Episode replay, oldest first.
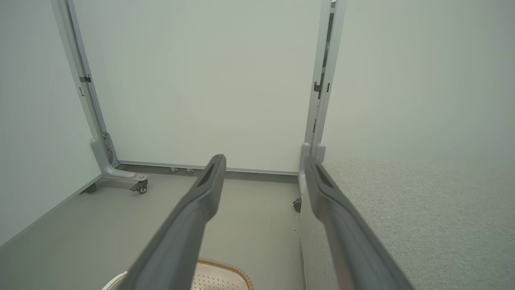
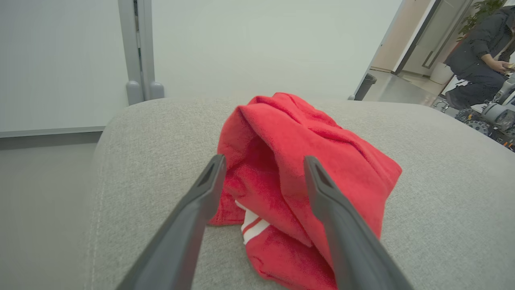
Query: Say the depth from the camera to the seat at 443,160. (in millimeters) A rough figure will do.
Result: The image puts the seat at 443,160 at a depth of 368mm.
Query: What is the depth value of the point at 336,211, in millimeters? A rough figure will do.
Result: In camera coordinates, the point at 336,211 has a depth of 74mm.
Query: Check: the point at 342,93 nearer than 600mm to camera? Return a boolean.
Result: false
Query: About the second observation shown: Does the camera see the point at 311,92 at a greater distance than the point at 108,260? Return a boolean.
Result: true
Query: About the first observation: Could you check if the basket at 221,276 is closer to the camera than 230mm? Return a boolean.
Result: false
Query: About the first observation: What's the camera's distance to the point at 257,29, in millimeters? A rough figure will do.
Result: The point at 257,29 has a depth from the camera of 720mm.
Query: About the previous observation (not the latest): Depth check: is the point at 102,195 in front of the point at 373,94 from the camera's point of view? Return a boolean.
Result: false
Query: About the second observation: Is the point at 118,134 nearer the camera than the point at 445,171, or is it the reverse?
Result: Comparing the point at 118,134 with the point at 445,171, the nearer to the camera is the point at 118,134.
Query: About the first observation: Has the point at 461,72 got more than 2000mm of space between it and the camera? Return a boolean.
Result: false
